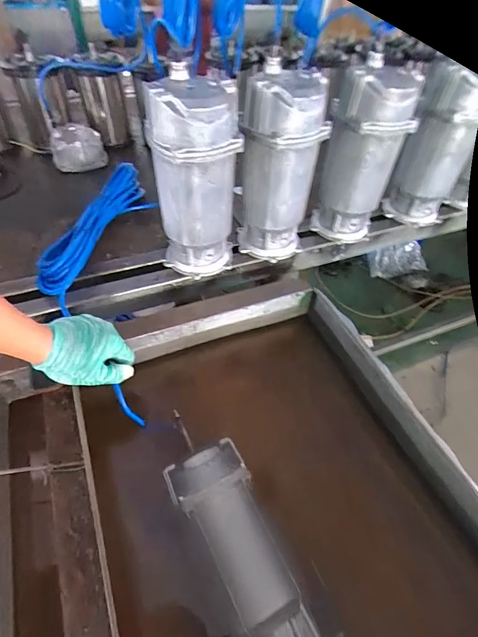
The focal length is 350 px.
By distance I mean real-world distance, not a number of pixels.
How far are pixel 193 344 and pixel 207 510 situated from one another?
27.4cm

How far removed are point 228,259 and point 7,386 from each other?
17.18 inches

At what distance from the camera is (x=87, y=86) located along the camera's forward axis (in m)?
1.00

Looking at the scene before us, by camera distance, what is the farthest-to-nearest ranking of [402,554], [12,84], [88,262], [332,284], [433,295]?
[332,284]
[433,295]
[12,84]
[88,262]
[402,554]

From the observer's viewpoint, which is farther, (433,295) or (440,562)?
(433,295)

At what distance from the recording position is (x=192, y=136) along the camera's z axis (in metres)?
0.48

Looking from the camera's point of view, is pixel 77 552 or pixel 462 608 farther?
pixel 462 608

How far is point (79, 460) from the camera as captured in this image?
0.43m

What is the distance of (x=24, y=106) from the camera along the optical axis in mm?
1044

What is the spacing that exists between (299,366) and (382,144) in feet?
1.49

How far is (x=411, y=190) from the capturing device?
0.79 m

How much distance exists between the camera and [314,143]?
0.56 m

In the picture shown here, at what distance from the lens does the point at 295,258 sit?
0.74 meters

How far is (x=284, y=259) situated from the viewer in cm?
72.7

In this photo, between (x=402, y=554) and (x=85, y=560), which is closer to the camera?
(x=85, y=560)

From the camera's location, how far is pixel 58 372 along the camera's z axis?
17.72 inches

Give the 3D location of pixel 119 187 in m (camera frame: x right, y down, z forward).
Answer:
(-0.258, -0.281, 0.758)

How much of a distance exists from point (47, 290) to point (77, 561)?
42.1 cm

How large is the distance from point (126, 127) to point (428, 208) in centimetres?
97.7

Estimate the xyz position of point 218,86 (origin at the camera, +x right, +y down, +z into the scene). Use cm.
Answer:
(-2.9, -31.8, 48.3)

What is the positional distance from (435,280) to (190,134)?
1718 mm

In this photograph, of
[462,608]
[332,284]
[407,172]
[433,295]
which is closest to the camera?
[462,608]

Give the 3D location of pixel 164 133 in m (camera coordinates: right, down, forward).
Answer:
(-0.103, -0.257, 0.490)
